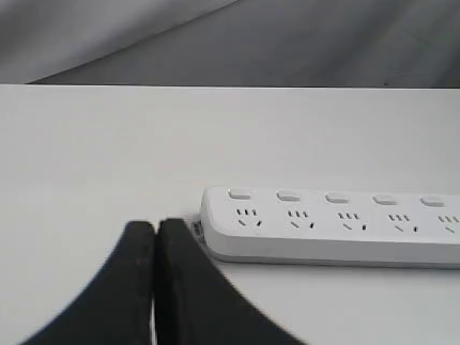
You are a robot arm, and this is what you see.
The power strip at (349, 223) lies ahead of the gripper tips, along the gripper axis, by 25cm.
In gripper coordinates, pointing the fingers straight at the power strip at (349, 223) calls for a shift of 15cm to the right and 13cm down.
